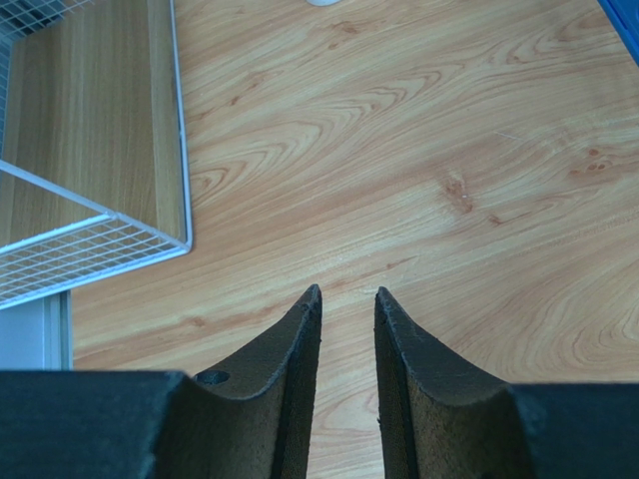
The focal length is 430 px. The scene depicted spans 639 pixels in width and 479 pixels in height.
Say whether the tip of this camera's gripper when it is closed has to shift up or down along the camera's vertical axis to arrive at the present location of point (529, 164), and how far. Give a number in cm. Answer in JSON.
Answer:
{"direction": "up", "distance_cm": 7.1}

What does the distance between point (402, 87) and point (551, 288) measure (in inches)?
7.28

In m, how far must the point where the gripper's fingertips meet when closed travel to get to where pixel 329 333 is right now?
0.149

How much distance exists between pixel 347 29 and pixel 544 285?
26.1 centimetres

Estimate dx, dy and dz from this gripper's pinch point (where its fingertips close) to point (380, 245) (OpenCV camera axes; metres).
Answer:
(0.033, -0.015, 0.149)

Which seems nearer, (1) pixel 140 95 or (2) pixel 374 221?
(2) pixel 374 221

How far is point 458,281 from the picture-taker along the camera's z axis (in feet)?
0.898

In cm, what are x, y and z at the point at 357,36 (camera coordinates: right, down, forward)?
(3.3, -17.0, 36.0)

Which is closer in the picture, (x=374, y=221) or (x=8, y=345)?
(x=374, y=221)

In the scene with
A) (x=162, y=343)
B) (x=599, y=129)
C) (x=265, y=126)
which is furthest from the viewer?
(x=265, y=126)

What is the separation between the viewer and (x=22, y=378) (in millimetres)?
35

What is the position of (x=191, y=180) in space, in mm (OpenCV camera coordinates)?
(-107, -50, 370)

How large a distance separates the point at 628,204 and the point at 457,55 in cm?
16.3

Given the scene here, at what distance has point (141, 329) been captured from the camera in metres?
0.340

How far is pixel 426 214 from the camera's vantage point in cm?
29.5

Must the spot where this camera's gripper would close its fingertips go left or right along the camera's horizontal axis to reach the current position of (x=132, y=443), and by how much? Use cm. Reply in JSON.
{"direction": "left", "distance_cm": 2.3}

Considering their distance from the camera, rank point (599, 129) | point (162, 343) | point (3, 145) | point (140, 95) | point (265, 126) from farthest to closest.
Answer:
point (3, 145), point (140, 95), point (265, 126), point (162, 343), point (599, 129)

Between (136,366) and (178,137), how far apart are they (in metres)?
0.189

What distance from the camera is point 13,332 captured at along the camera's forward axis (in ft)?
1.257

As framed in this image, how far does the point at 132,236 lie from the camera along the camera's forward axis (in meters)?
0.317

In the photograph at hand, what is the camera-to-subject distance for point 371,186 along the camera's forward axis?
315 mm

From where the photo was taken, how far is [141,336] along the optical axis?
338mm

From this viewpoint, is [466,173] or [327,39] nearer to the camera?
[466,173]

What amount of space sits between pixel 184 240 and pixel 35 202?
16.6 cm

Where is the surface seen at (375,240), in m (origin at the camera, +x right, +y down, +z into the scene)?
(0.040, 0.001, 0.300)

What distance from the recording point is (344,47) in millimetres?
361

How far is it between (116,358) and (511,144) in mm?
333
